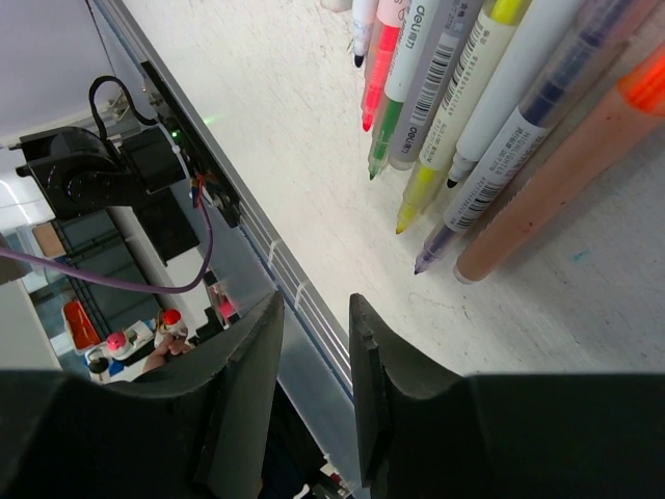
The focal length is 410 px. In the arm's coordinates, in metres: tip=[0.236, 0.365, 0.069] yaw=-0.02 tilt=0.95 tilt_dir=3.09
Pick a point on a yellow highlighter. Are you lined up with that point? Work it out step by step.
Yellow highlighter: pixel (500, 16)
Going straight down, the gripper lands at: (421, 240)
Gap right in the picture: about 0.015 m
Gap up in the picture: about 0.092 m
Picture right, in the arm's axes = (cos(yaw), sin(yaw)) = (cos(-0.02), sin(-0.02)) = (1.000, -0.020)
Picture up, in the arm's axes = (-sin(yaw), cos(yaw)) = (0.020, 1.000)
Move = gap right * picture right + gap up * picture up = 0.015 * (1.000, -0.020) + 0.092 * (0.020, 1.000) = (0.017, 0.092) m
Goal = tip + move = (0.236, 0.365) + (0.017, 0.092) = (0.253, 0.457) m
Length of the move = sqrt(0.017^2 + 0.092^2) = 0.094 m
Lined up (within 0.02 m)? 0.094 >= 0.02, so no
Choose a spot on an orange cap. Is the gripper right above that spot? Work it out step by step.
Orange cap: pixel (640, 87)
Going straight down, the gripper lands at: (421, 240)
Gap right in the picture: about 0.047 m
Gap up in the picture: about 0.089 m
Picture right, in the arm's axes = (cos(yaw), sin(yaw)) = (cos(-0.02), sin(-0.02)) = (1.000, -0.020)
Picture up, in the arm's axes = (-sin(yaw), cos(yaw)) = (0.020, 1.000)
Move = gap right * picture right + gap up * picture up = 0.047 * (1.000, -0.020) + 0.089 * (0.020, 1.000) = (0.049, 0.088) m
Goal = tip + move = (0.236, 0.365) + (0.049, 0.088) = (0.285, 0.453) m
Length of the move = sqrt(0.049^2 + 0.088^2) = 0.101 m
Lined up (within 0.02 m)? 0.101 >= 0.02, so no
